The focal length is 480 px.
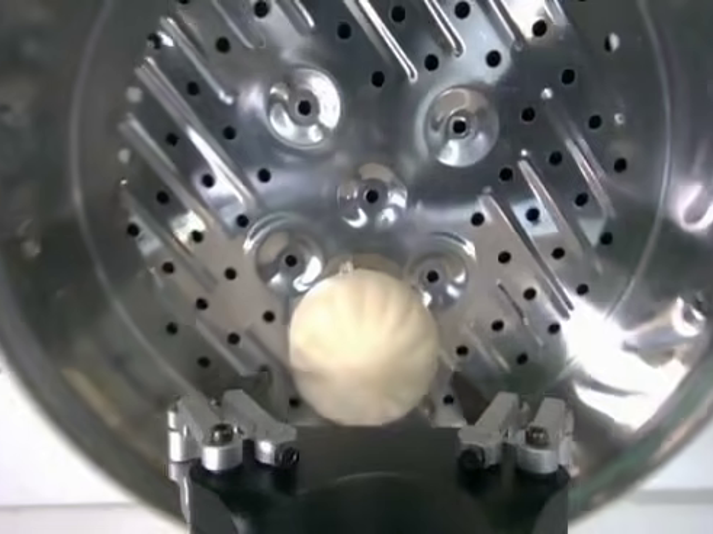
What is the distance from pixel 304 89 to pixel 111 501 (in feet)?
1.486

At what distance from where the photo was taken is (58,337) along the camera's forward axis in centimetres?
19.1

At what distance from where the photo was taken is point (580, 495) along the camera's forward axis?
8.33 inches

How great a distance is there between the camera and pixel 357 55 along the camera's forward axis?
0.681ft

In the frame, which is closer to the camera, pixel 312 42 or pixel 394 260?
pixel 312 42

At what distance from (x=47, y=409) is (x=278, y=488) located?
102 millimetres

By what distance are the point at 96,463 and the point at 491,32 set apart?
0.789 ft

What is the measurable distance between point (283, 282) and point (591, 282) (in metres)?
0.153

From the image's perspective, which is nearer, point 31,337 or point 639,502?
point 31,337

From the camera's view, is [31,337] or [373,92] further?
[373,92]

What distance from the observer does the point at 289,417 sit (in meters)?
0.272

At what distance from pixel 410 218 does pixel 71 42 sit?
163 mm

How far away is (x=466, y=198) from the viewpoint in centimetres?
22.5

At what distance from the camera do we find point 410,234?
0.229 metres

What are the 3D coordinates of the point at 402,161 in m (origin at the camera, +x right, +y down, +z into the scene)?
(0.021, -0.048, 0.220)

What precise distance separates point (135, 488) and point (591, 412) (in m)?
0.199

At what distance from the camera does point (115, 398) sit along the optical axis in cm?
20.1

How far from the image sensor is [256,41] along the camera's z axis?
0.676 ft

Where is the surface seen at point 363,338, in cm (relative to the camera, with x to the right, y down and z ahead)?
(0.3, 3.1, 20.3)

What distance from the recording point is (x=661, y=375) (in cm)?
20.3

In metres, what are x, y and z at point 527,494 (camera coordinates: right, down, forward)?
(0.049, 0.065, 0.136)

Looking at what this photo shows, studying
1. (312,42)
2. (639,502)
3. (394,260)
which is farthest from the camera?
(639,502)

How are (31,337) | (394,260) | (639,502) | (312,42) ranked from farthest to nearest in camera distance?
(639,502) → (394,260) → (312,42) → (31,337)
